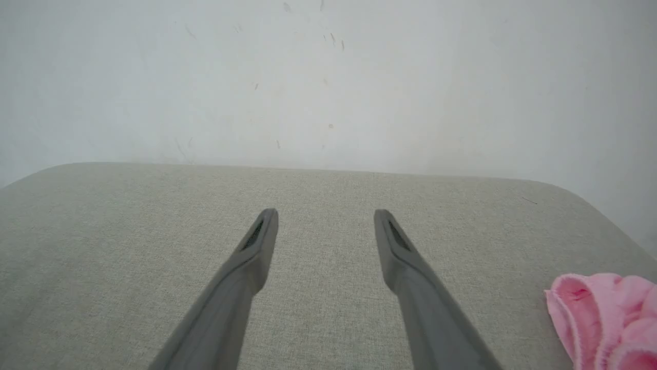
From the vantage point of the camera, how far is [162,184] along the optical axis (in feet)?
1.366

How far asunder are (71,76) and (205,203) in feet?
1.872

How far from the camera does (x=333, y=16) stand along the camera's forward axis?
17.32 inches

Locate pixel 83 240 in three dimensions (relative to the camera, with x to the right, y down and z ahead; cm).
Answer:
(-29.3, 6.7, 29.5)

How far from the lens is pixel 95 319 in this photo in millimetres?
215

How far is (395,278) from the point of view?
3.28 inches

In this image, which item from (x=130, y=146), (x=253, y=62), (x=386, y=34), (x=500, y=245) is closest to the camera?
(x=500, y=245)

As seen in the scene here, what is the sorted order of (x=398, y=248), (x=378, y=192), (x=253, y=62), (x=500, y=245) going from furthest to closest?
(x=253, y=62) > (x=378, y=192) > (x=500, y=245) > (x=398, y=248)

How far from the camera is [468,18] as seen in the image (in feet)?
1.351

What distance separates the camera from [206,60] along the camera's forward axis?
51.5 cm

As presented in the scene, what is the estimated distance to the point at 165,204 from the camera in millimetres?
361

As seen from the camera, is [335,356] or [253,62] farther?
[253,62]

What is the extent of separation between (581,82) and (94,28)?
3.182ft

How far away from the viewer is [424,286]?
0.072 metres

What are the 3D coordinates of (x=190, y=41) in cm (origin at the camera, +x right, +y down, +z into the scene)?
(-27.3, -28.9, 49.9)

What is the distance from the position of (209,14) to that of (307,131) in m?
0.288

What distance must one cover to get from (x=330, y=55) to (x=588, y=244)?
18.80 inches

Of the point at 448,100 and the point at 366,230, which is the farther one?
the point at 448,100

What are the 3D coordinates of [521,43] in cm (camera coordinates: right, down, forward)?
(33.5, -24.3, 41.8)

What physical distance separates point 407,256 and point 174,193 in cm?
40.2

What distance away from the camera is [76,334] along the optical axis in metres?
0.205

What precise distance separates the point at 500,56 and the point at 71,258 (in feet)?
2.253

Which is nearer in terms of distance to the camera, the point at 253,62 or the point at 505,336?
the point at 505,336
